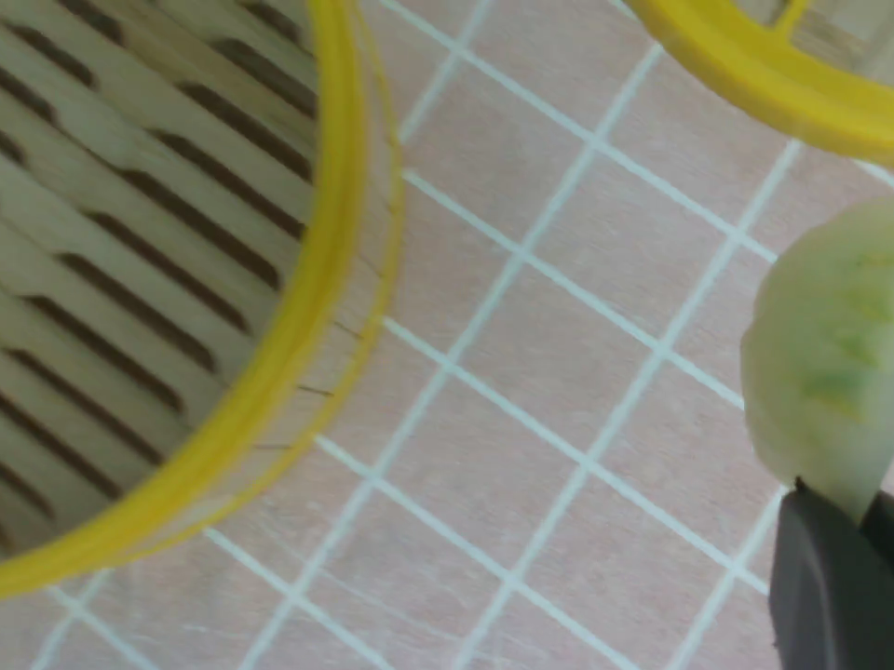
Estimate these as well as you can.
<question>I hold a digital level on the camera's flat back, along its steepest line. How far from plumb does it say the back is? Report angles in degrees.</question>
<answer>80</answer>
